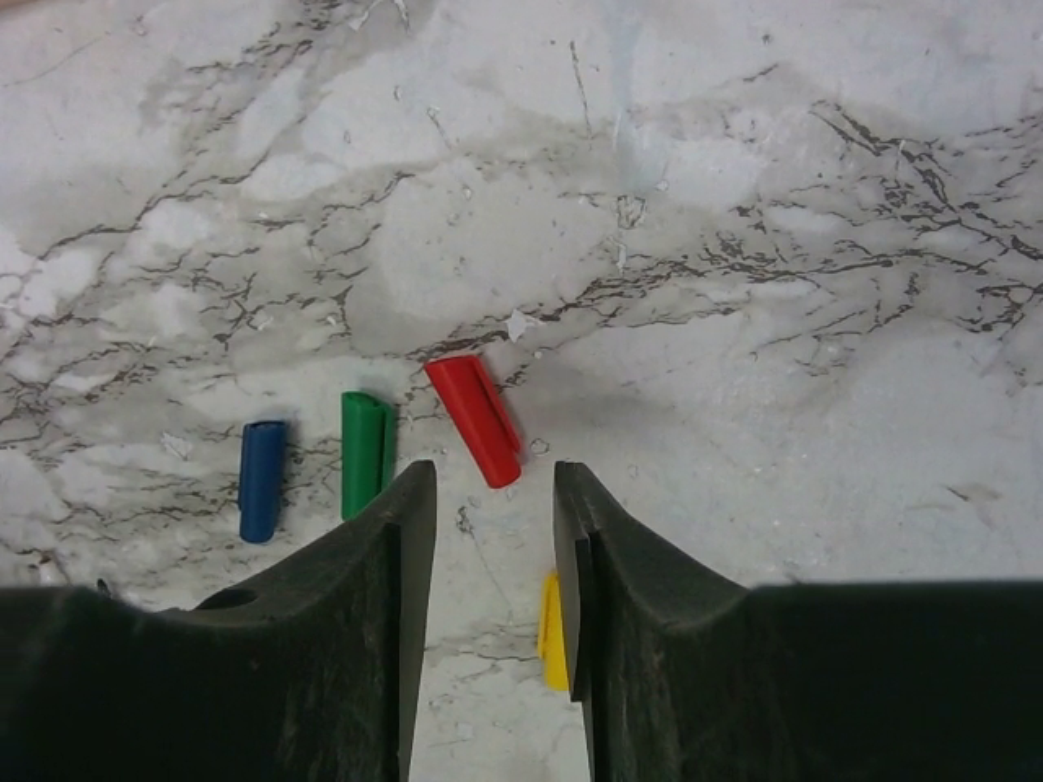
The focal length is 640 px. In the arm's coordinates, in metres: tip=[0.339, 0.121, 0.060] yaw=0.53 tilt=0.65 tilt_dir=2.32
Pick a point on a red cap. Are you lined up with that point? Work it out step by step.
Red cap: pixel (468, 395)
Spot straight below the gripper: (522, 420)
Offset right in the image ≈ -0.014 m
Offset up in the image ≈ 0.009 m
Image right, in the arm's axes = (cos(yaw), sin(yaw)) = (cos(0.53), sin(0.53)) = (0.863, 0.506)
Image up, in the arm's axes = (-sin(yaw), cos(yaw)) = (-0.506, 0.863)
Move = offset right × image right + offset up × image up = -0.014 × (0.863, 0.506) + 0.009 × (-0.506, 0.863) = (-0.017, 0.001) m
Target = tip + move = (0.339, 0.121) + (-0.017, 0.001) = (0.322, 0.122) m
Length of the move = √((-0.017)² + 0.001²) = 0.017 m
Lined up (within 0.02 m)? 0.017 < 0.02, so yes
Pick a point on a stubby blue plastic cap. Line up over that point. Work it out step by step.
Stubby blue plastic cap: pixel (266, 435)
Spot straight below the gripper: (522, 420)
Offset right in the image ≈ -0.077 m
Offset up in the image ≈ -0.006 m
Image right, in the arm's axes = (cos(yaw), sin(yaw)) = (cos(0.53), sin(0.53)) = (0.863, 0.506)
Image up, in the arm's axes = (-sin(yaw), cos(yaw)) = (-0.506, 0.863)
Move = offset right × image right + offset up × image up = -0.077 × (0.863, 0.506) + (-0.006) × (-0.506, 0.863) = (-0.063, -0.044) m
Target = tip + move = (0.339, 0.121) + (-0.063, -0.044) = (0.276, 0.077) m
Length of the move = √((-0.063)² + (-0.044)²) = 0.077 m
Already lined up (within 0.02 m)? 0.077 ≥ 0.02, so no
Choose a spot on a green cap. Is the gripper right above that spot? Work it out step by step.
Green cap: pixel (367, 419)
Spot straight below the gripper: (522, 420)
Offset right in the image ≈ -0.045 m
Offset up in the image ≈ 0.001 m
Image right, in the arm's axes = (cos(yaw), sin(yaw)) = (cos(0.53), sin(0.53)) = (0.863, 0.506)
Image up, in the arm's axes = (-sin(yaw), cos(yaw)) = (-0.506, 0.863)
Move = offset right × image right + offset up × image up = -0.045 × (0.863, 0.506) + 0.001 × (-0.506, 0.863) = (-0.039, -0.022) m
Target = tip + move = (0.339, 0.121) + (-0.039, -0.022) = (0.300, 0.099) m
Length of the move = √((-0.039)² + (-0.022)²) = 0.045 m
Lined up (within 0.02 m)? 0.045 ≥ 0.02, so no
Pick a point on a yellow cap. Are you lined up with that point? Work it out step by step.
Yellow cap: pixel (548, 655)
Spot straight below the gripper: (522, 420)
Offset right in the image ≈ 0.008 m
Offset up in the image ≈ -0.078 m
Image right, in the arm's axes = (cos(yaw), sin(yaw)) = (cos(0.53), sin(0.53)) = (0.863, 0.506)
Image up, in the arm's axes = (-sin(yaw), cos(yaw)) = (-0.506, 0.863)
Move = offset right × image right + offset up × image up = 0.008 × (0.863, 0.506) + (-0.078) × (-0.506, 0.863) = (0.046, -0.063) m
Target = tip + move = (0.339, 0.121) + (0.046, -0.063) = (0.385, 0.058) m
Length of the move = √(0.046² + (-0.063)²) = 0.078 m
Lined up (within 0.02 m)? 0.078 ≥ 0.02, so no
